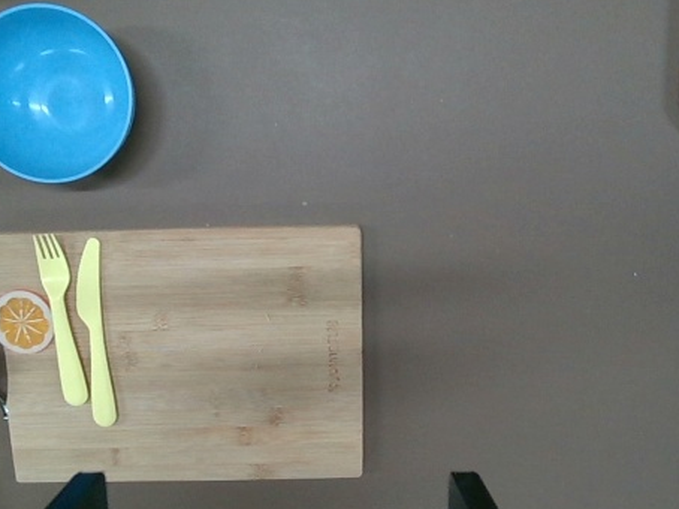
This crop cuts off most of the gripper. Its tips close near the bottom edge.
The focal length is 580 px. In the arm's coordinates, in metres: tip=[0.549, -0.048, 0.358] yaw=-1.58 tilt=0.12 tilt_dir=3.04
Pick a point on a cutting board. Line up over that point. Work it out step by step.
Cutting board: at (232, 325)
Where the gripper would land: (308, 254)
Error right in the image ≈ -0.069 m
Error up in the image ≈ -0.063 m
Image right, in the arm's axes = (cos(yaw), sin(yaw)) = (cos(-1.58), sin(-1.58)) = (-0.009, -1.000)
Image up, in the arm's axes = (-sin(yaw), cos(yaw)) = (1.000, -0.009)
Move = error right × image right + error up × image up = -0.069 × (-0.009, -1.000) + (-0.063) × (1.000, -0.009) = (-0.062, 0.070) m
New position = tip + move = (0.549, -0.048) + (-0.062, 0.070) = (0.487, 0.022) m
Distance to move = √((-0.062)² + 0.070²) = 0.094 m
Lined up to begin with (within 0.02 m)? 0.094 ≥ 0.02, so no
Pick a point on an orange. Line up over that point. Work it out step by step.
Orange: at (20, 312)
Where the gripper would land: (308, 254)
Error right in the image ≈ -0.258 m
Error up in the image ≈ -0.045 m
Image right, in the arm's axes = (cos(yaw), sin(yaw)) = (cos(-1.58), sin(-1.58)) = (-0.009, -1.000)
Image up, in the arm's axes = (-sin(yaw), cos(yaw)) = (1.000, -0.009)
Move = error right × image right + error up × image up = -0.258 × (-0.009, -1.000) + (-0.045) × (1.000, -0.009) = (-0.043, 0.258) m
New position = tip + move = (0.549, -0.048) + (-0.043, 0.258) = (0.506, 0.210) m
Distance to move = √((-0.043)² + 0.258²) = 0.262 m
Lined up to begin with (within 0.02 m)? 0.262 ≥ 0.02, so no
